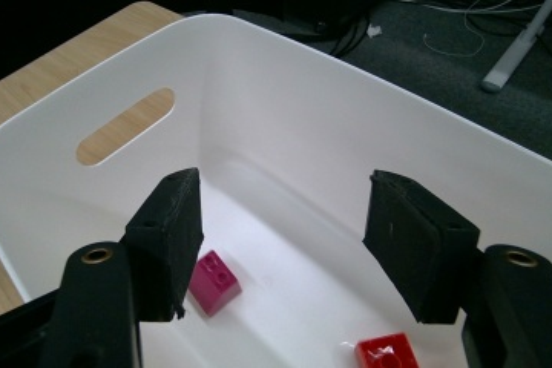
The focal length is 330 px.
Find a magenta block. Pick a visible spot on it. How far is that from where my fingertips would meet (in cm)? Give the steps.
Where the fingertips would meet: at (283, 203), depth ~ 11.2 cm
Magenta block: at (215, 281), depth ~ 23.8 cm
Ahead = object depth - fingertip depth = 23.8 - 11.2 = 12.6 cm
Right of the fingertips ~ -3.8 cm
Down from the fingertips ~ 6.3 cm
Straight-line distance = sqrt(ahead**2 + right**2 + down**2) = sqrt(12.6**2 + (-3.8)**2 + 6.3**2) = 14.6 cm
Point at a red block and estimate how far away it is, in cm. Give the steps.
Pixel: (387, 353)
Edge pixels: (354, 350), (411, 350)
Size in the image = 411 - 354 = 57 px
True size ~ 3.5 cm
Depth = focal length * true size / size in the image = 330 * 3.5 / 57 = 20.3 cm
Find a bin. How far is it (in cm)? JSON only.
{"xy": [299, 98], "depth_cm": 22.4}
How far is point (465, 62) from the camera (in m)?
1.38
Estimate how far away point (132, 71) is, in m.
0.22
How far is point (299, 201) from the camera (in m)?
0.29
